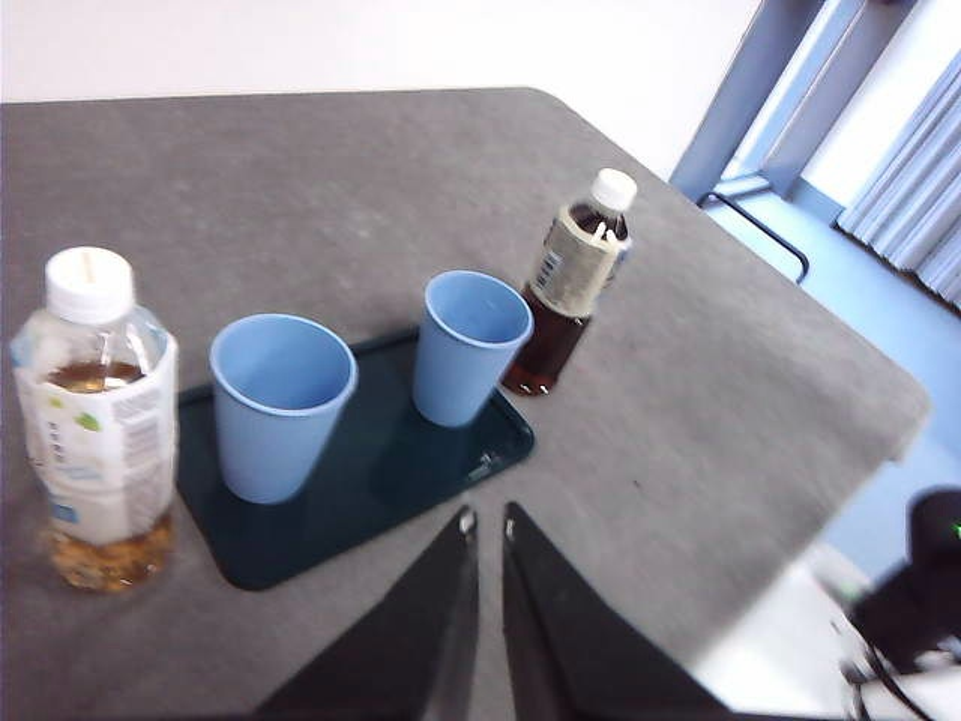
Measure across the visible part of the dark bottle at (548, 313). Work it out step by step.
Actual size: about 21.6 cm
Opposite edges: (508, 388), (624, 174)
Apparent size = sqrt((624 - 508)^2 + (388 - 174)^2) = 243 px
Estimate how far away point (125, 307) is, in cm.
28.9
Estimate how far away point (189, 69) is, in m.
0.787
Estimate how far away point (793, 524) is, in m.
0.626
